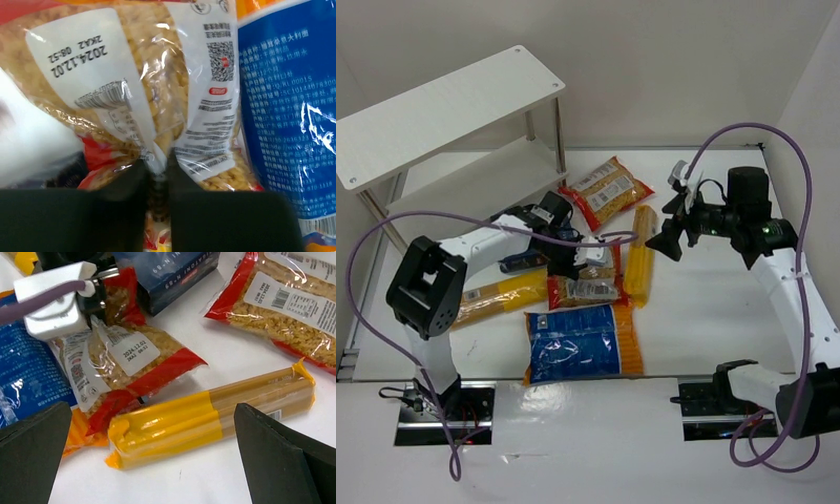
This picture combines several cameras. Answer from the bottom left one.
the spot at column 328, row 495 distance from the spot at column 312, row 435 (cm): 37.3
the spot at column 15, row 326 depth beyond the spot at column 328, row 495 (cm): 31.2
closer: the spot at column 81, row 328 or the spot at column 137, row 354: spot at column 81, row 328
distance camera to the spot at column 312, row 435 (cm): 39.9
